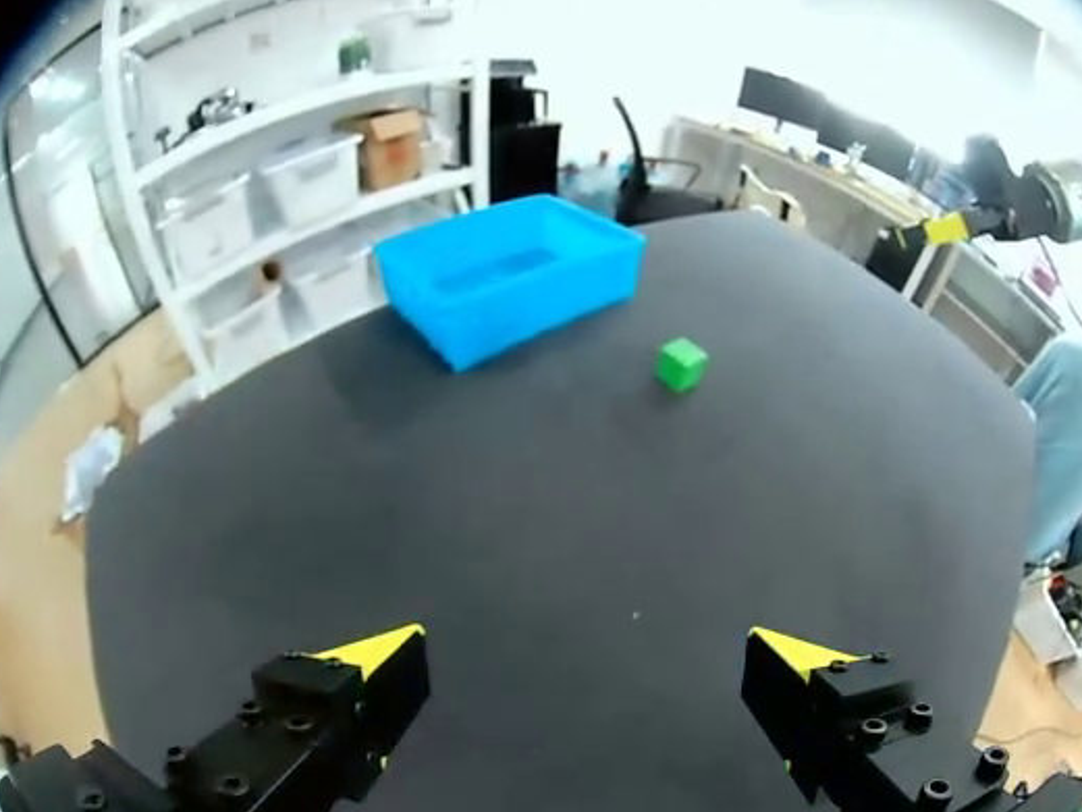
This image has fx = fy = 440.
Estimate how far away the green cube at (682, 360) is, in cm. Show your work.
Real size ≈ 4.3 cm
Opposite edges: (662, 382), (697, 346)
Size in pixels = √((697 − 662)² + (382 − 346)²) = 50 px
Depth = focal length × real size ÷ size in pixels = 440 × 4.3 ÷ 50 = 37.8 cm
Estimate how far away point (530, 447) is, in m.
0.32
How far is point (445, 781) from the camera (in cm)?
18.2
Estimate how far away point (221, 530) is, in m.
0.24
